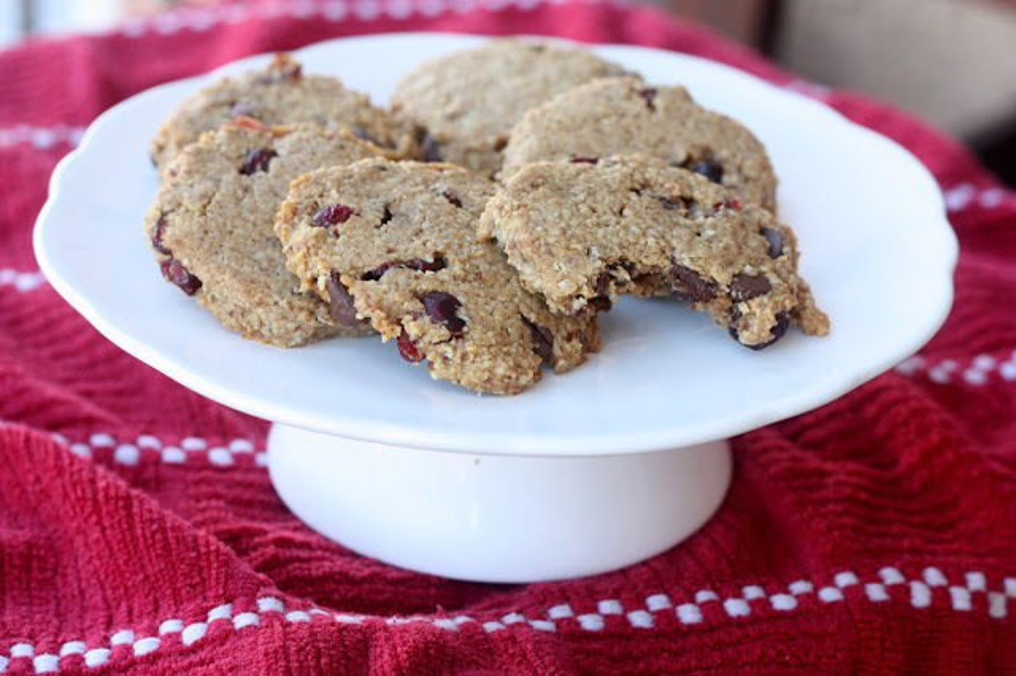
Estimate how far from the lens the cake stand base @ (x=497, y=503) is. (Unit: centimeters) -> I'd say 40.6 centimeters.
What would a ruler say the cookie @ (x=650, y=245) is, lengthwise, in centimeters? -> It measures roughly 7.8 centimeters.
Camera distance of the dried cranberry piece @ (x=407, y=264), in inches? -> Roughly 14.5 inches.
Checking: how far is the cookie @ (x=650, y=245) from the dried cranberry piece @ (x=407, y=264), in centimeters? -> Looks like 5.3 centimeters.
